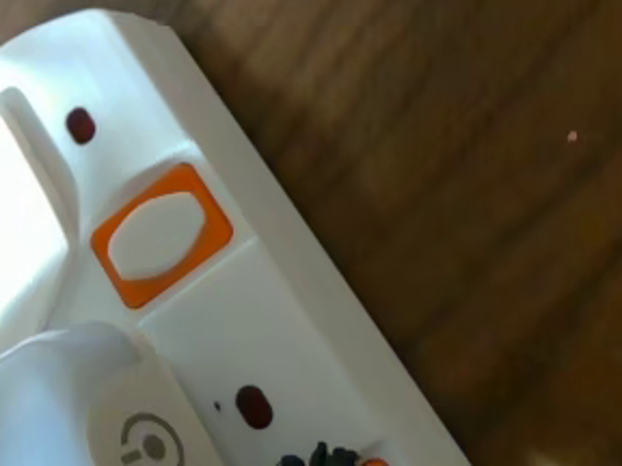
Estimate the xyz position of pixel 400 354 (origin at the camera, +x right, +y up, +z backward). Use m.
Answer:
(0.015, -0.020, -0.115)

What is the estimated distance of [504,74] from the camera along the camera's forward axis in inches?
4.13

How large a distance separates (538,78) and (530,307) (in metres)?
0.033

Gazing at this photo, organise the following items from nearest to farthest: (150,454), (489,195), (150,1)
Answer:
(150,454), (489,195), (150,1)

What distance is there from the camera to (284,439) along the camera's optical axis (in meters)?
0.103

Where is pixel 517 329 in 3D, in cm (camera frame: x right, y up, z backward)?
(3.1, -1.5, -10.6)

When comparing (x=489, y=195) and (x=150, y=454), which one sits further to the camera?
(x=489, y=195)

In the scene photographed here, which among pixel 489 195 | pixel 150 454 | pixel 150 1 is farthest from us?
pixel 150 1

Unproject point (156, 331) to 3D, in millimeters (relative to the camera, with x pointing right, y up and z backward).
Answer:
(-25, -16, -110)

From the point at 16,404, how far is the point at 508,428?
71 millimetres

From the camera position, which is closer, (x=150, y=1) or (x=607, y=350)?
(x=607, y=350)

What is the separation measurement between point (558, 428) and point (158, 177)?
0.072m

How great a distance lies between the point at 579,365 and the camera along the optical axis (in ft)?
0.332

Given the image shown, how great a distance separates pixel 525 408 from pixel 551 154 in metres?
0.038

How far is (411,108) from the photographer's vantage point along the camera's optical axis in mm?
112

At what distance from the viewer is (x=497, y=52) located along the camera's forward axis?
0.105 metres

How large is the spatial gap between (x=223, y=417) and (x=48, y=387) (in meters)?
0.030

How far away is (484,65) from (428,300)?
0.121 feet

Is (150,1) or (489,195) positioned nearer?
(489,195)

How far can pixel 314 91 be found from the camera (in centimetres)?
12.1

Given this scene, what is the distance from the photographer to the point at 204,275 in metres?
0.109

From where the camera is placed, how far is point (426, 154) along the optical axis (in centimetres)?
11.2

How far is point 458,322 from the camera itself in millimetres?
110
